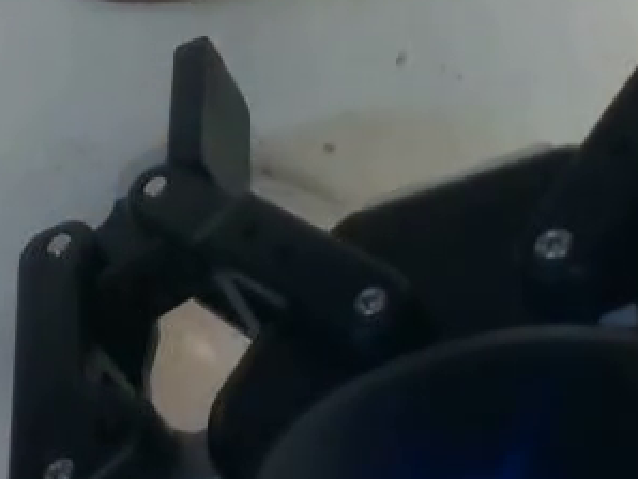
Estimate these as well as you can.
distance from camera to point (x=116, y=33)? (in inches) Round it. 15 in
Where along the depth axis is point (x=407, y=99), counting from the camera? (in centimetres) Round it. 40 cm
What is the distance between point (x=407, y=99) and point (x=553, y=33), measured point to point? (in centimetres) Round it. 5 cm
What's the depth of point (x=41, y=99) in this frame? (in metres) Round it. 0.39 m
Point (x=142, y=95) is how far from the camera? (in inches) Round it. 15 in
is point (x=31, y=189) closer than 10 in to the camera no
